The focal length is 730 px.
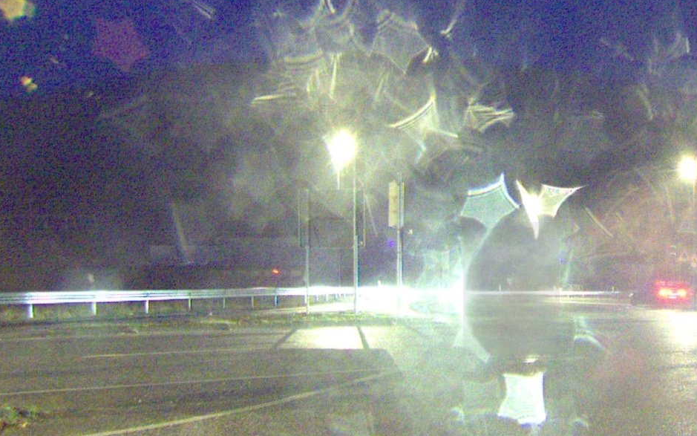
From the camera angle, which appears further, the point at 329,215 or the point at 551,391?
the point at 329,215

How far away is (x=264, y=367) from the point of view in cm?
978

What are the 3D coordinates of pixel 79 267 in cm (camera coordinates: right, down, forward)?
(-918, 169, 2641)

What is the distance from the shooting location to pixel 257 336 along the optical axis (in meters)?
13.4

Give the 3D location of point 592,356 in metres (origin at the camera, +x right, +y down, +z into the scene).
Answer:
(3.76, 2.04, 10.82)

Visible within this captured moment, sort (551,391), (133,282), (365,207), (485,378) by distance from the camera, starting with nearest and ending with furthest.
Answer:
(551,391) < (485,378) < (365,207) < (133,282)

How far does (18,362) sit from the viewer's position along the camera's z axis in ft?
33.8

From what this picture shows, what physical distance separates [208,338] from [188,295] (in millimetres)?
16242

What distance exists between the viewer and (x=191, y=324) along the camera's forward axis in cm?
1574

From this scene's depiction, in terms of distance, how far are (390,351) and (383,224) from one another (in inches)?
326

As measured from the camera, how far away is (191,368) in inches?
380

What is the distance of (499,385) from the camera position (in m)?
8.39

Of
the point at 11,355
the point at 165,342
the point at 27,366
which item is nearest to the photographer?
the point at 27,366

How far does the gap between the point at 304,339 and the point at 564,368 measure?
196 inches

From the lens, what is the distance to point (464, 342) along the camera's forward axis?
12.3 metres

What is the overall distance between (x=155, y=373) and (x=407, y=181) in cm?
1120

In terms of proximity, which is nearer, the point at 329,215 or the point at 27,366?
the point at 27,366

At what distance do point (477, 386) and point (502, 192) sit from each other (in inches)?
676

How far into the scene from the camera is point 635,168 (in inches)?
1335

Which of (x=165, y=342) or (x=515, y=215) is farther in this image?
(x=515, y=215)

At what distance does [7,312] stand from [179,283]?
28.2 feet

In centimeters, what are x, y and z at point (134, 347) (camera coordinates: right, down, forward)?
(-329, 195, 1170)

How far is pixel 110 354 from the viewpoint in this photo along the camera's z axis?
10.8 metres
